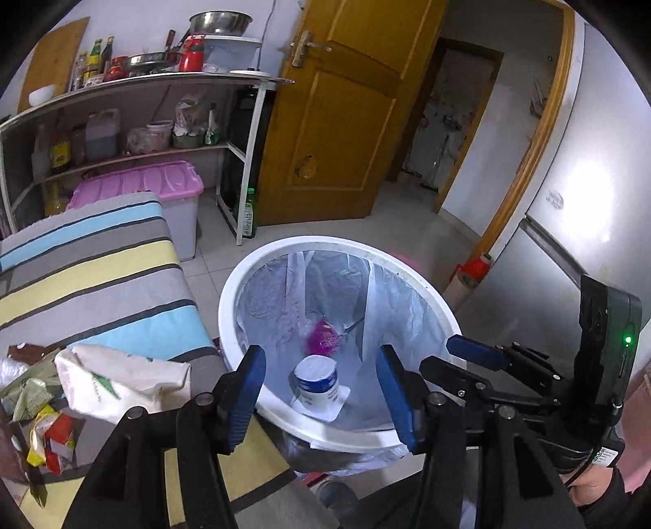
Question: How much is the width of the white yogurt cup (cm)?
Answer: 4.6 cm

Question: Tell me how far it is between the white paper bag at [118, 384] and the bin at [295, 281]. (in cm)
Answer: 24.0 cm

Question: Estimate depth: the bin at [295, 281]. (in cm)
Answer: 30.9 cm

